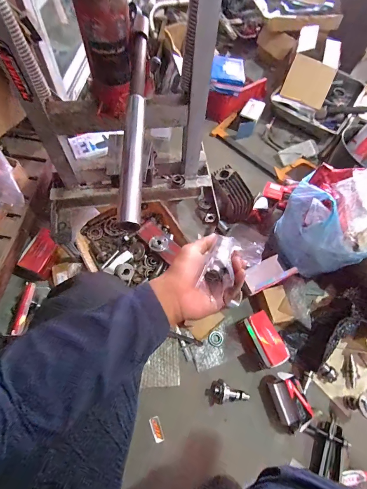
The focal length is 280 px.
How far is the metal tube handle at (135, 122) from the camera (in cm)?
35.9
